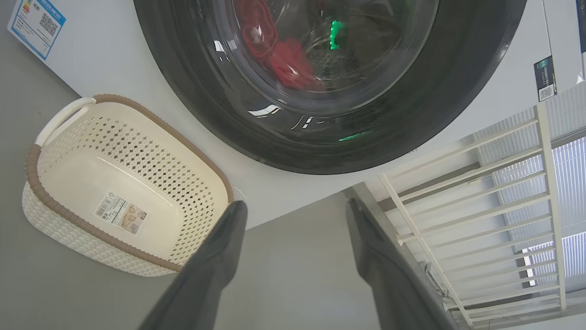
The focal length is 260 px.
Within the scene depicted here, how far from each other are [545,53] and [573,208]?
182.5 centimetres

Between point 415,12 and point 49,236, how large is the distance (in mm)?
590

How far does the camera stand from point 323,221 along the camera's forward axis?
1.177 m

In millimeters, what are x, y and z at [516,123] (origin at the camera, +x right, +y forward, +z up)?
(1123, 1244, 213)

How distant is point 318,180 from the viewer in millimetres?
527

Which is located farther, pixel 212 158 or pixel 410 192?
pixel 410 192

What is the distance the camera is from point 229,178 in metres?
0.557

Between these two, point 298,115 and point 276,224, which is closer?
point 298,115

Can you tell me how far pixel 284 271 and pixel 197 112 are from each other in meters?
0.574

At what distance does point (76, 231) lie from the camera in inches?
12.48

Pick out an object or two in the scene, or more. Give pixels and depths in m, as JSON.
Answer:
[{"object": "white railing", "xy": [484, 192], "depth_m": 1.521}]

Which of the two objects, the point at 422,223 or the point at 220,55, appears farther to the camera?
the point at 422,223

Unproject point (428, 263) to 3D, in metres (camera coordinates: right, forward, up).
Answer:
(1.087, 1.954, -0.794)

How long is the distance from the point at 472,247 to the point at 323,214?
1.357m

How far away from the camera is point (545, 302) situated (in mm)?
1914

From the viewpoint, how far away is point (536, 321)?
6.429 ft

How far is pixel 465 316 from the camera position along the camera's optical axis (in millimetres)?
2170

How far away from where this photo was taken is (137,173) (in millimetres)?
531
